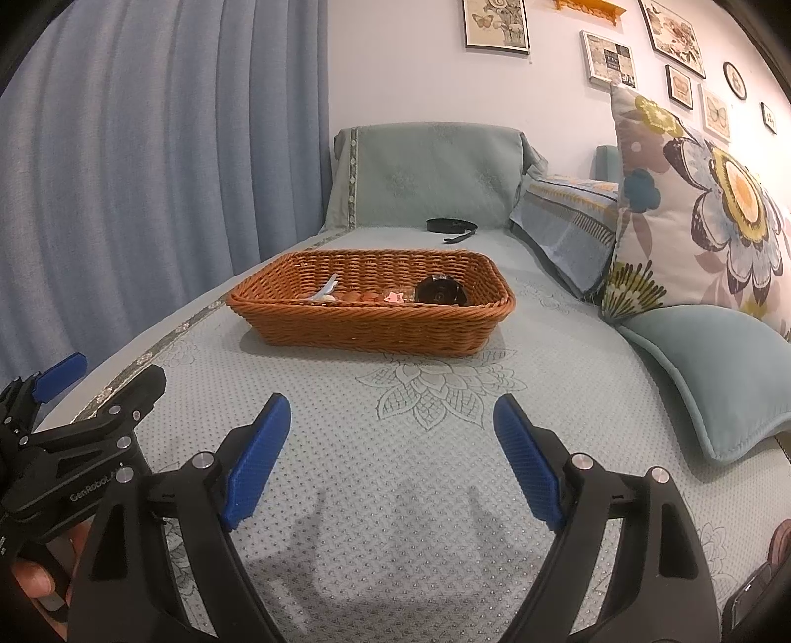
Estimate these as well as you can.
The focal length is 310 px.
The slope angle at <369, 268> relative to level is 66 deg.
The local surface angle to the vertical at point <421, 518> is 90 deg.
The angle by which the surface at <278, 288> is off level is 74 deg.
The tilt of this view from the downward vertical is 64 deg.
